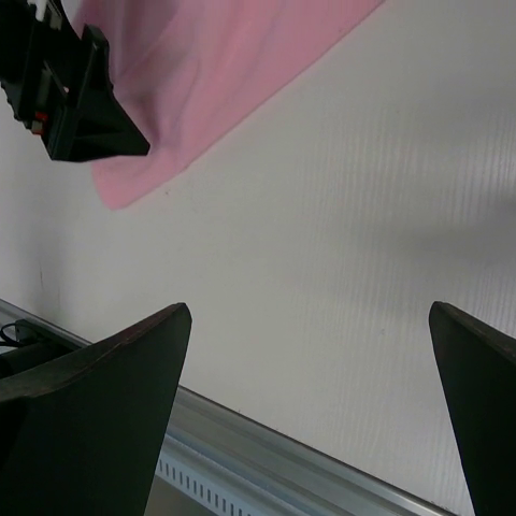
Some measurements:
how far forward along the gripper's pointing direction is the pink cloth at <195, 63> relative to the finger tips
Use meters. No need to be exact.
0.28 m.
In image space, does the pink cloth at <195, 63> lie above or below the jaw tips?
Above.
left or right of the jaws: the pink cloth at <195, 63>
Left.
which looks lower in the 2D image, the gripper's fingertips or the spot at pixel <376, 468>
The spot at pixel <376, 468>.
